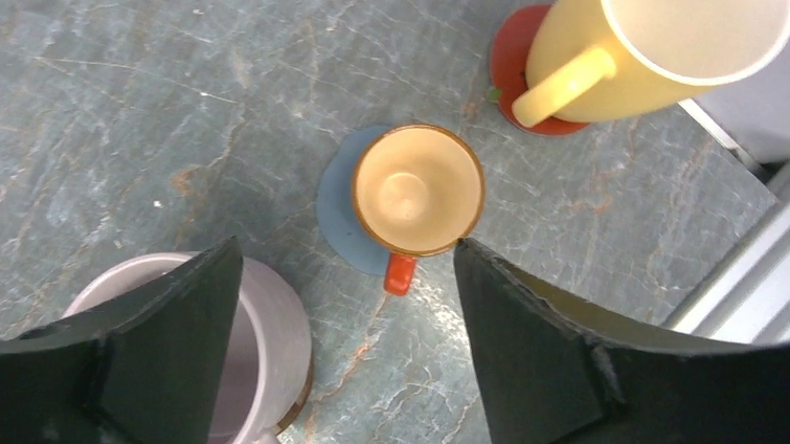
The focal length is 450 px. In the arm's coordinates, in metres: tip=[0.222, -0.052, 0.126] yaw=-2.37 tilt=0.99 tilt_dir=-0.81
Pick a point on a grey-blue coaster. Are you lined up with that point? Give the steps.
Grey-blue coaster: at (345, 236)
Going straight down, the gripper lands at: (345, 244)
Offset right in the image ~ 0.000 m
Offset up in the image ~ 0.006 m
Image right, in the arm's axes = (cos(yaw), sin(yaw)) = (cos(-2.37), sin(-2.37)) = (-0.717, -0.697)
Image up, in the arm's axes = (-sin(yaw), cos(yaw)) = (0.697, -0.717)
Move = offset right * image right + offset up * image up = 0.000 * (-0.717, -0.697) + 0.006 * (0.697, -0.717) = (0.004, -0.004) m
Target = tip + move = (0.222, -0.052) + (0.004, -0.004) = (0.226, -0.056) m
Distance to move = sqrt(0.004**2 + (-0.004)**2) = 0.006 m
Lined up (within 0.02 m)? 0.006 < 0.02, so yes
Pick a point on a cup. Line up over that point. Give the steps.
Cup: at (416, 183)
Going straight down, the gripper lands at: (345, 244)
Offset right in the image ~ 0.042 m
Offset up in the image ~ 0.036 m
Image right, in the arm's axes = (cos(yaw), sin(yaw)) = (cos(-2.37), sin(-2.37)) = (-0.717, -0.697)
Image up, in the arm's axes = (-sin(yaw), cos(yaw)) = (0.697, -0.717)
Move = offset right * image right + offset up * image up = 0.042 * (-0.717, -0.697) + 0.036 * (0.697, -0.717) = (-0.005, -0.055) m
Target = tip + move = (0.222, -0.052) + (-0.005, -0.055) = (0.217, -0.107) m
Distance to move = sqrt((-0.005)**2 + (-0.055)**2) = 0.055 m
Already lined up (within 0.02 m)? 0.055 >= 0.02, so no
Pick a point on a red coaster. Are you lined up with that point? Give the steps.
Red coaster: at (515, 37)
Going straight down, the gripper lands at: (345, 244)
Offset right in the image ~ 0.108 m
Offset up in the image ~ 0.131 m
Image right, in the arm's axes = (cos(yaw), sin(yaw)) = (cos(-2.37), sin(-2.37)) = (-0.717, -0.697)
Image up, in the arm's axes = (-sin(yaw), cos(yaw)) = (0.697, -0.717)
Move = offset right * image right + offset up * image up = 0.108 * (-0.717, -0.697) + 0.131 * (0.697, -0.717) = (0.014, -0.169) m
Target = tip + move = (0.222, -0.052) + (0.014, -0.169) = (0.236, -0.221) m
Distance to move = sqrt(0.014**2 + (-0.169)**2) = 0.170 m
Lined up (within 0.02 m)? 0.170 >= 0.02, so no
